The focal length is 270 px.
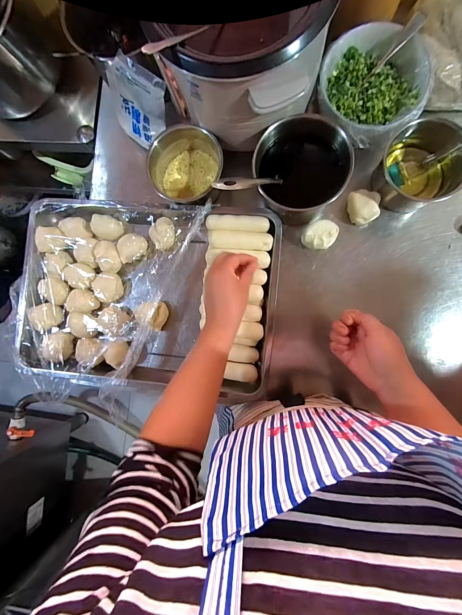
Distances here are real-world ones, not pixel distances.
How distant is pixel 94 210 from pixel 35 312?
9.02 inches

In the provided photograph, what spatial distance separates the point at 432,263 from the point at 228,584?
0.563 m

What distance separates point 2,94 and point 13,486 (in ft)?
4.477

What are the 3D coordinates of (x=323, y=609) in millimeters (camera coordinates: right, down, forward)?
(49, 161, 146)

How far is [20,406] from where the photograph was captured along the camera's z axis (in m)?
1.152

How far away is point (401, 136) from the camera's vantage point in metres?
0.438

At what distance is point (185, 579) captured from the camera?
0.546 ft

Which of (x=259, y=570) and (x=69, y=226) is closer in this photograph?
(x=259, y=570)

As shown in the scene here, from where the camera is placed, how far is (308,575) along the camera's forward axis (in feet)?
0.530

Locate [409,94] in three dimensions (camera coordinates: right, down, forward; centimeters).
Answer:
(29.5, -35.1, 45.1)

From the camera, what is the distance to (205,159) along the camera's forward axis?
1.773ft

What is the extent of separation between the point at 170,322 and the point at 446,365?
51.9cm

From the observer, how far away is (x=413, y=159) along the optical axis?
497 mm

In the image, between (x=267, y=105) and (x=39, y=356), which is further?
(x=39, y=356)

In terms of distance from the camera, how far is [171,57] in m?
0.347

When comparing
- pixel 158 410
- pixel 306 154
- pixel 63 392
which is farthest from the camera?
pixel 306 154

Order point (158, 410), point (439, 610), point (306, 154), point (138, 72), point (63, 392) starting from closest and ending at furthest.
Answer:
point (439, 610)
point (158, 410)
point (138, 72)
point (63, 392)
point (306, 154)

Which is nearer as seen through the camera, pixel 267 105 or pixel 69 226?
pixel 267 105

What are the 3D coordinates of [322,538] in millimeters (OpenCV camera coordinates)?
(59, 149, 176)

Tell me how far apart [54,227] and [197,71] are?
387mm

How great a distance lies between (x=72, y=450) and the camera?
133.9 centimetres

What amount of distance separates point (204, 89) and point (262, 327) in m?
0.402

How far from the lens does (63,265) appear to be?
0.544m
